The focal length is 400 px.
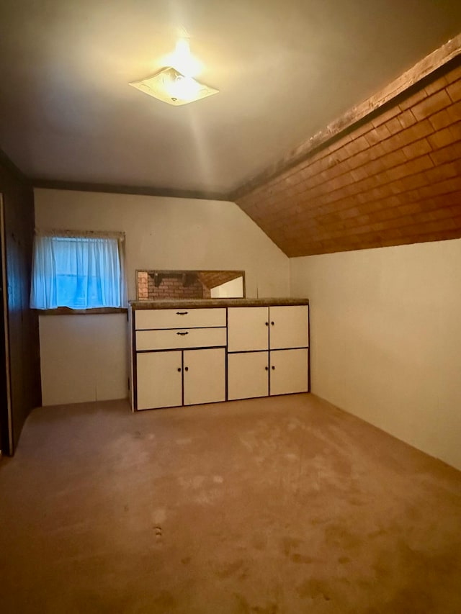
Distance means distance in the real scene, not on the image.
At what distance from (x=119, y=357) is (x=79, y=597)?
9.26 feet

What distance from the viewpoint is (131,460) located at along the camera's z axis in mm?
2812

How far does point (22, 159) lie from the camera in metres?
3.32

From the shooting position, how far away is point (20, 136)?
281 centimetres

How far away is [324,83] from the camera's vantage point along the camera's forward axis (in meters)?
2.07

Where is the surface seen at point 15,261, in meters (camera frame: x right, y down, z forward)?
(-1.79, -0.38, 3.31)

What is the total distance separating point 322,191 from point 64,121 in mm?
1958

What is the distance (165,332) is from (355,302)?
180 cm

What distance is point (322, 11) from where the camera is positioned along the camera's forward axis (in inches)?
60.2

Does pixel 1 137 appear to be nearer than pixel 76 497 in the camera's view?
No

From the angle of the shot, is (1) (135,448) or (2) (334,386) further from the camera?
(2) (334,386)

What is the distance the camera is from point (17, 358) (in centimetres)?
329

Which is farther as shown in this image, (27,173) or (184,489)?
(27,173)

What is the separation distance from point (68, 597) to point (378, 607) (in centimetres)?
122

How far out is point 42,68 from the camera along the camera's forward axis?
192 centimetres

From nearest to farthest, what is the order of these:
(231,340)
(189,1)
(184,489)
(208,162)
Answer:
(189,1)
(184,489)
(208,162)
(231,340)

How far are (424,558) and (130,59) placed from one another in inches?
104

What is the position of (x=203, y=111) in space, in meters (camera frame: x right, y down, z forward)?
(-0.16, -1.19, 2.42)

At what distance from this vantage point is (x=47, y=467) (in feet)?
8.91

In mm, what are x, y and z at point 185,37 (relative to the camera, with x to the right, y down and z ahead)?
(-191, -1144, 1689)

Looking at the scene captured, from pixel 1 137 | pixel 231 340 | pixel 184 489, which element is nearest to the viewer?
pixel 184 489

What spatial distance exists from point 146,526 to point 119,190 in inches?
128

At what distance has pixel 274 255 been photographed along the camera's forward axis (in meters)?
4.79
